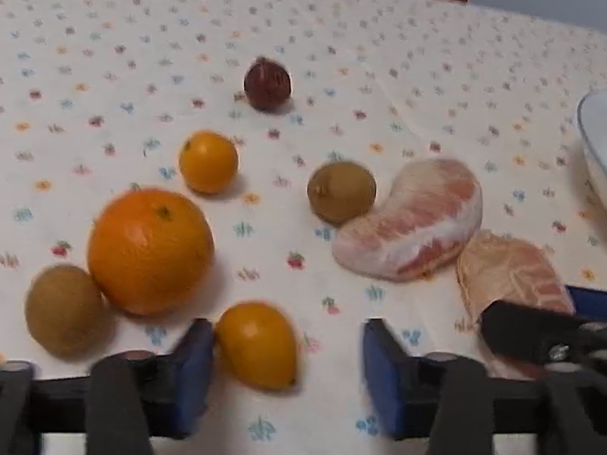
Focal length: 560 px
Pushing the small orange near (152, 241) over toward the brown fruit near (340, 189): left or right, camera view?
right
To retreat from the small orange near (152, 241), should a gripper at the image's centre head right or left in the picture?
right
